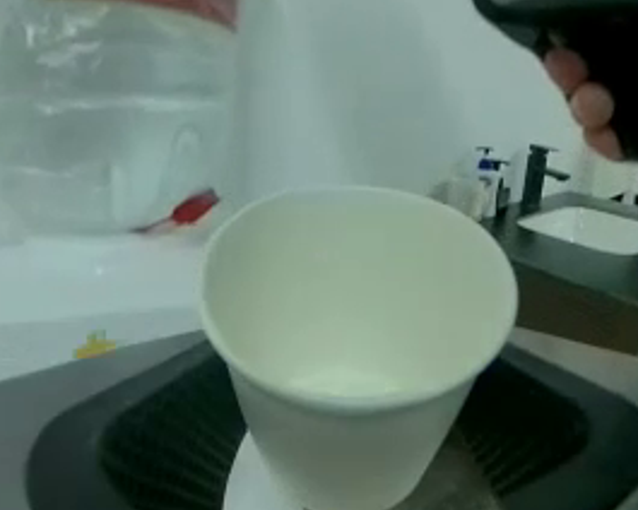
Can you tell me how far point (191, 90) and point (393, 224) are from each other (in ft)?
0.778

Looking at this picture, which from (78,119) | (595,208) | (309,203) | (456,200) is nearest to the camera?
(309,203)

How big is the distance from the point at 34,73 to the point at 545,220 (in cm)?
98.9

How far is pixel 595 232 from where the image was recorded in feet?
2.556

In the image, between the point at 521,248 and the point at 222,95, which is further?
the point at 521,248

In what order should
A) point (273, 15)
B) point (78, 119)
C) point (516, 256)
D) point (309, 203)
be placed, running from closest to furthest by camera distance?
point (309, 203), point (78, 119), point (273, 15), point (516, 256)

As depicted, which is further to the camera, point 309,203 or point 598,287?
point 598,287

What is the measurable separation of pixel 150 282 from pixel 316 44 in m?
0.448

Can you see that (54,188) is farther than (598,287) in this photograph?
No

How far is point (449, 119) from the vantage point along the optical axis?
2.339 feet

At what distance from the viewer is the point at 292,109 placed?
540 millimetres

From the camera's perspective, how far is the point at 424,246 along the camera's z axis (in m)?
0.089

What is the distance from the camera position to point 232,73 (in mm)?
310

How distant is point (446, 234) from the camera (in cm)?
8.5

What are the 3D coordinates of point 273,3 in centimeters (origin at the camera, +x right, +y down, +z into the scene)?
(-7.6, -37.2, 45.8)

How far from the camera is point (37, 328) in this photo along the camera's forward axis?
0.715 feet

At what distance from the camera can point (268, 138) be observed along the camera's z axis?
53.9 cm

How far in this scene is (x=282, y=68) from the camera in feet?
1.661

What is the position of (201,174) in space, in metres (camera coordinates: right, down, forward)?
(-0.106, -0.069, 0.312)

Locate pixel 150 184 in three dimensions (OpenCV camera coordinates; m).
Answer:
(-0.133, -0.051, 0.271)

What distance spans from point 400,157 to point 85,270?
575 mm

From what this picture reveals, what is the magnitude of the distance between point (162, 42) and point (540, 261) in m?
0.660

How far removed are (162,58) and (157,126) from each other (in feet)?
0.165
